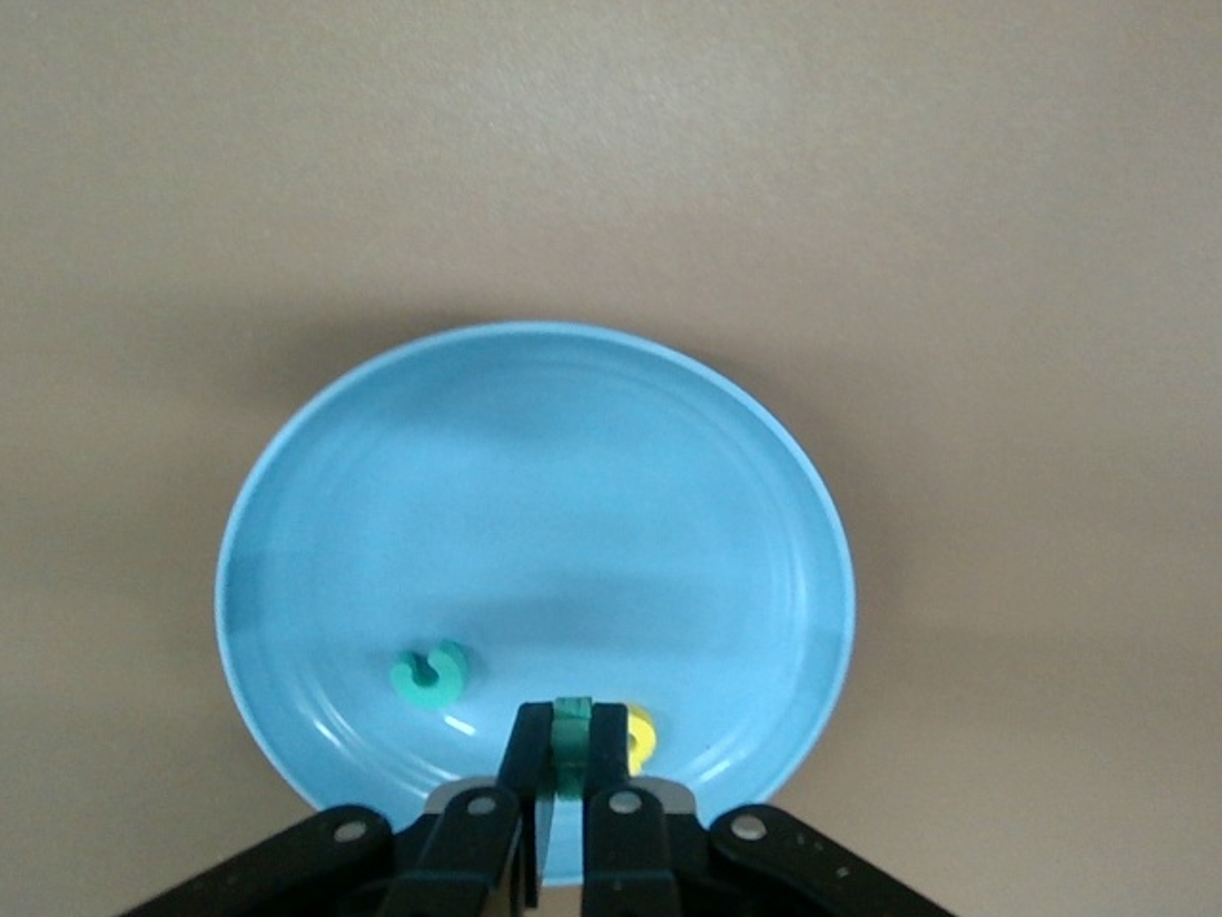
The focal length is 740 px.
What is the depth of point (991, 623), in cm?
27.1
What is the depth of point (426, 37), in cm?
20.2
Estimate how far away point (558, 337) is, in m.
0.210
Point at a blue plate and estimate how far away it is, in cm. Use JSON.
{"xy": [545, 495], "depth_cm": 24.0}
